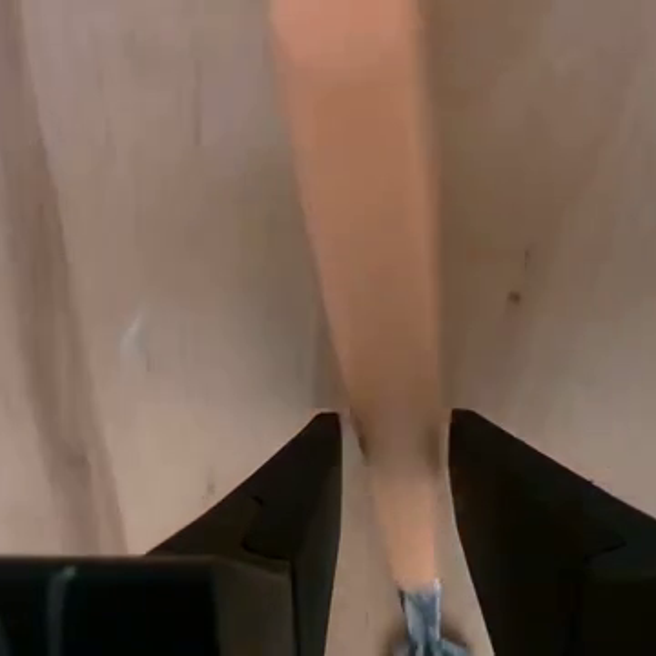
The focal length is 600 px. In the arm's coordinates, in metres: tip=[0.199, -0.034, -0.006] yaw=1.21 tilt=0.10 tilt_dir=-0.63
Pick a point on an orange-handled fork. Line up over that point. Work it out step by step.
Orange-handled fork: pixel (369, 290)
Spot straight below the gripper: (400, 420)
Error right in the picture ~ -0.007 m
Error up in the picture ~ 0.026 m
Picture right, in the arm's axes = (cos(yaw), sin(yaw)) = (cos(1.21), sin(1.21)) = (0.353, 0.936)
Picture up, in the arm's axes = (-sin(yaw), cos(yaw)) = (-0.936, 0.353)
Move = error right * picture right + error up * picture up = -0.007 * (0.353, 0.936) + 0.026 * (-0.936, 0.353) = (-0.027, 0.003) m
Target = tip + move = (0.199, -0.034) + (-0.027, 0.003) = (0.172, -0.031) m
Length of the move = sqrt((-0.027)**2 + 0.003**2) = 0.027 m
Already lined up (within 0.02 m)? 0.027 >= 0.02, so no
